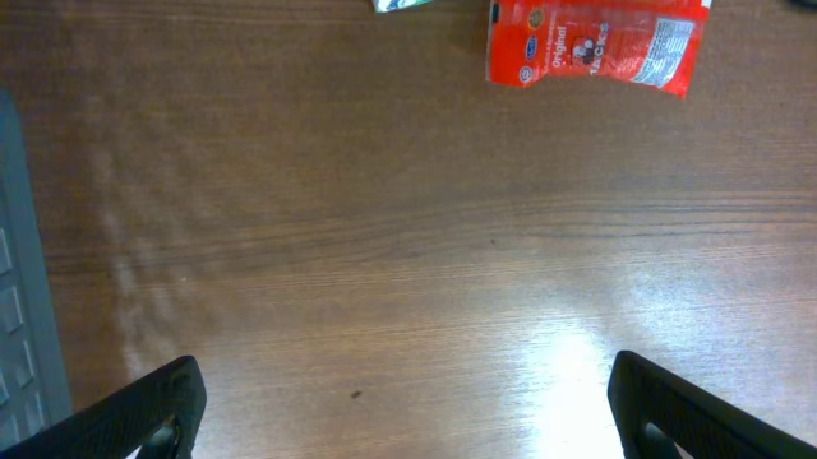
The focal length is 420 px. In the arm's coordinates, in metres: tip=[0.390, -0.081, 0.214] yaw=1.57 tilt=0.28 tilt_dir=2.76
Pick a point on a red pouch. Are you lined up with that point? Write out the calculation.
Red pouch: at (628, 40)
Going straight down, the gripper lands at: (375, 218)
Gap right in the image ≈ 0.161 m
Gap up in the image ≈ 0.123 m
Image right, in the arm's axes = (cos(yaw), sin(yaw)) = (cos(1.57), sin(1.57)) = (0.001, 1.000)
Image up, in the arm's axes = (-sin(yaw), cos(yaw)) = (-1.000, 0.001)
Move = gap right × image right + gap up × image up = 0.161 × (0.001, 1.000) + 0.123 × (-1.000, 0.001) = (-0.123, 0.161) m
Goal = tip + move = (0.390, -0.081) + (-0.123, 0.161) = (0.267, 0.080) m
Length of the move = √((-0.123)² + 0.161²) = 0.203 m
Lined up (within 0.02 m)? 0.203 ≥ 0.02, so no
